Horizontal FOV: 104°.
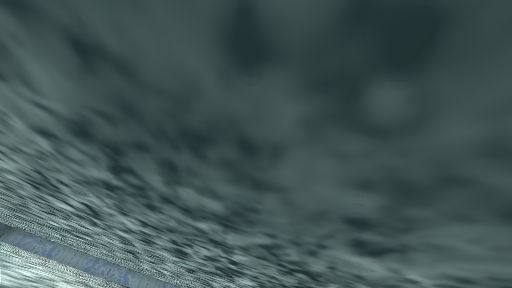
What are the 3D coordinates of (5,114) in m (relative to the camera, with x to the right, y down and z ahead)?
(-0.177, -0.021, 0.141)

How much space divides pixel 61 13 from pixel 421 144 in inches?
5.32

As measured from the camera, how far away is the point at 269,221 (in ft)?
0.507

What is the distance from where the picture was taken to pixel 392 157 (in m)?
0.078

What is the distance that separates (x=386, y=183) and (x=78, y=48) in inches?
5.56

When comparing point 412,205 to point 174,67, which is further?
point 412,205

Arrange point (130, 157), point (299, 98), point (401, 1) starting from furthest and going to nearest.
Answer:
1. point (130, 157)
2. point (299, 98)
3. point (401, 1)

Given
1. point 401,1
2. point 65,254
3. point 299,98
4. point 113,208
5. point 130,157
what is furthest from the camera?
point 65,254

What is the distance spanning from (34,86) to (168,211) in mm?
142

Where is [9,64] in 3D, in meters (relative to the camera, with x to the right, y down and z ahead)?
(-0.122, -0.039, 0.099)

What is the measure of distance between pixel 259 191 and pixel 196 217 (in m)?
0.101

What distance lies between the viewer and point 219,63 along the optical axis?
68mm

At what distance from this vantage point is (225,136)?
9.5cm

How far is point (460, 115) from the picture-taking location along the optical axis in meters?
0.060

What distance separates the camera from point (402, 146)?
73mm

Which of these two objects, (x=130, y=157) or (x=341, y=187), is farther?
(x=130, y=157)

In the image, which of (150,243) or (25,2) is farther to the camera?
(150,243)

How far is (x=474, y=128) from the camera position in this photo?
61 mm

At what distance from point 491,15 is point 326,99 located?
39mm

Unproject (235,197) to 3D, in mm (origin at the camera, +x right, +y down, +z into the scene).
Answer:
(-14, 37, 140)

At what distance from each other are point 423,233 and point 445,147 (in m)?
0.069

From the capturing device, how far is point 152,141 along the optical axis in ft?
0.380

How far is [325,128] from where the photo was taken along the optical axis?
7.6 centimetres
